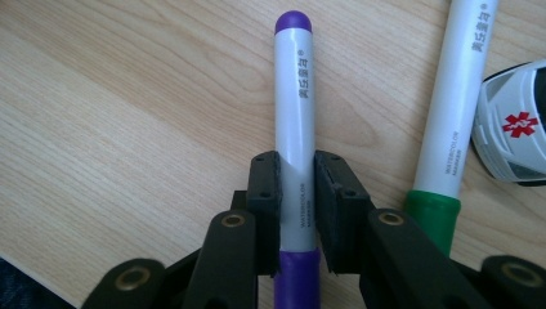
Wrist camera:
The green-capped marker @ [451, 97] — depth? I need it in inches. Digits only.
3.9
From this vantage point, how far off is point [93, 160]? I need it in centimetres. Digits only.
11.6
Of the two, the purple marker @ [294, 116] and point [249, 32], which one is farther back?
point [249, 32]
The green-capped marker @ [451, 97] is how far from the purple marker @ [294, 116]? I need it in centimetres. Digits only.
5.8
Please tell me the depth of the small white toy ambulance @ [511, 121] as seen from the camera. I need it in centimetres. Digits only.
9.1
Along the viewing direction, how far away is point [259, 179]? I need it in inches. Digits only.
3.1
